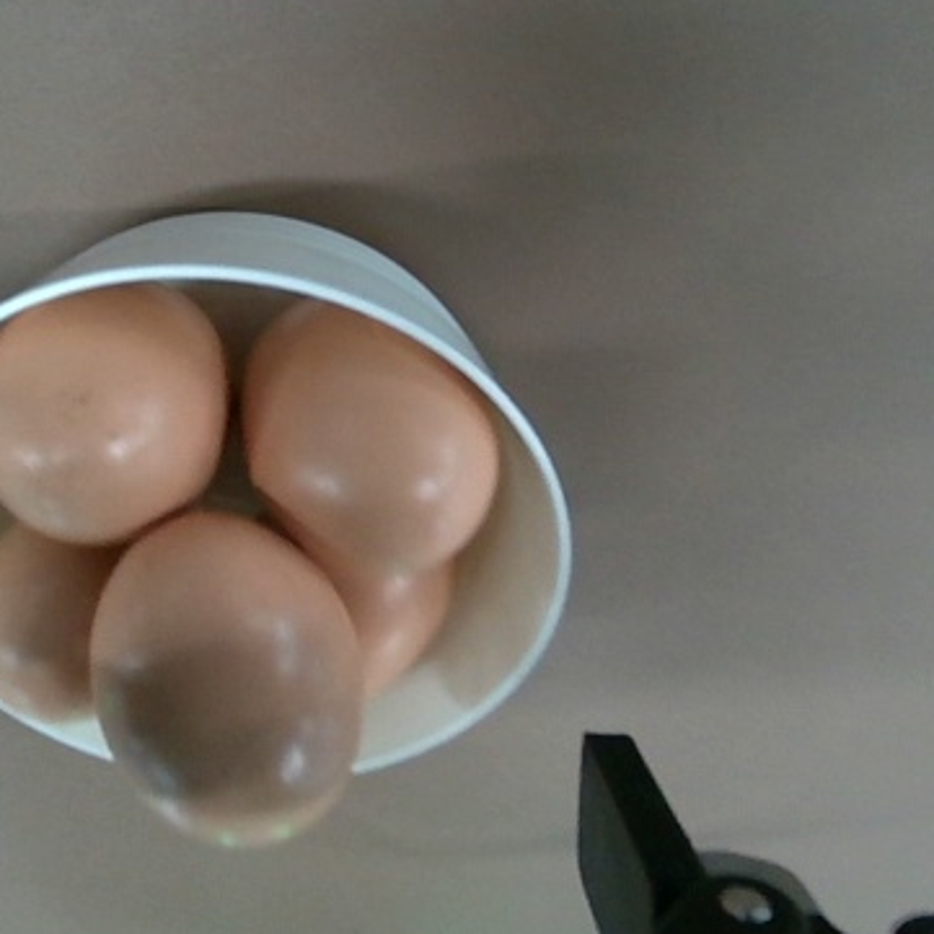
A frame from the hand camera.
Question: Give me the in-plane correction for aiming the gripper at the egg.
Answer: left by 9 mm / up by 19 mm

